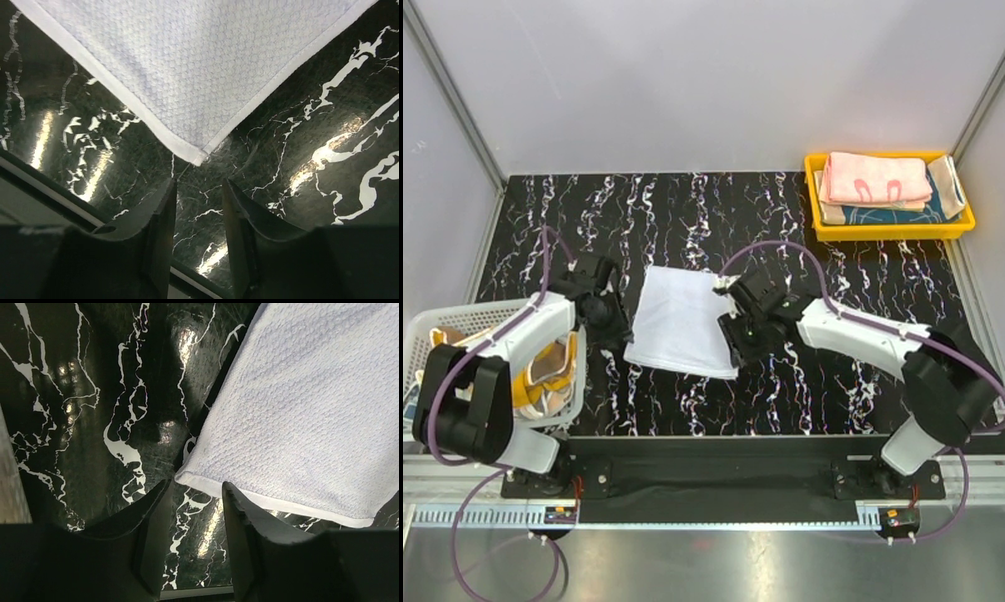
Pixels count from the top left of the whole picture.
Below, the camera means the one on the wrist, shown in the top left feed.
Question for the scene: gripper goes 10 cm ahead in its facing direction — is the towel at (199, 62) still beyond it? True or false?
false
